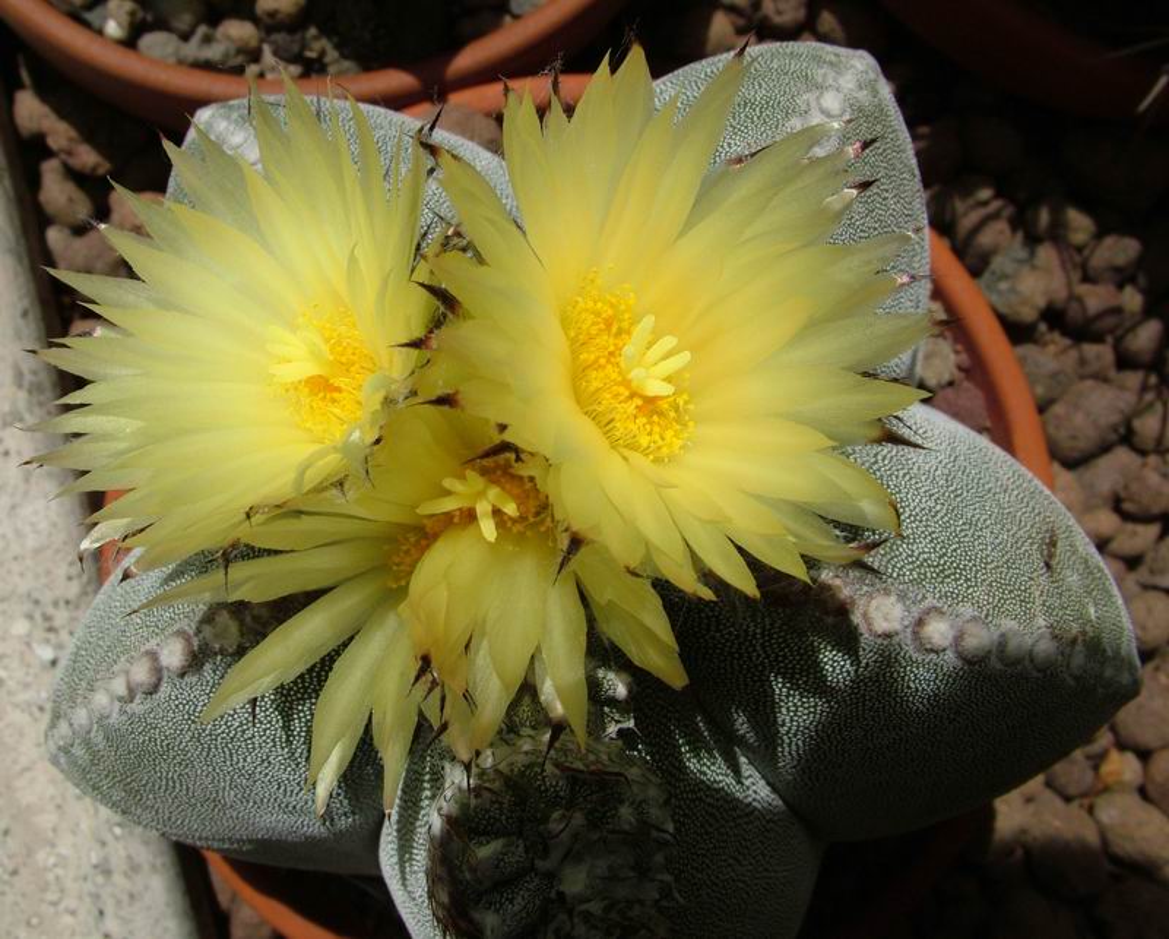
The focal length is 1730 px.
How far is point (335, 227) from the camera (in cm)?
18.4
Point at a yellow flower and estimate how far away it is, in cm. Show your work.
Location: (678, 329)
Endpoints: (529, 97), (823, 557)
Apparent size = sqrt((823 - 529)^2 + (557 - 97)^2) = 546 px
Real size ≈ 5.6 cm
Distance = focal length * real size / apparent size = 1730 * 5.6 / 546 = 17.7 cm
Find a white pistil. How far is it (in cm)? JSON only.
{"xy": [474, 499], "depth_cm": 17.4}
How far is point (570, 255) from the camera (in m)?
0.182
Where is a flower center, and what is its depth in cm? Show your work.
Location: (627, 372)
Endpoints: (582, 283), (669, 457)
Apparent size = sqrt((669 - 582)^2 + (457 - 283)^2) = 195 px
Real size ≈ 2.1 cm
Distance = focal length * real size / apparent size = 1730 * 2.1 / 195 = 18.6 cm
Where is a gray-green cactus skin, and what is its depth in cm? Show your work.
Location: (764, 673)
Endpoints: (85, 790), (1086, 541)
Apparent size = sqrt((1086 - 85)^2 + (790 - 541)^2) = 1032 px
Real size ≈ 12.9 cm
Distance = focal length * real size / apparent size = 1730 * 12.9 / 1032 = 21.6 cm
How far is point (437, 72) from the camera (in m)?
0.313
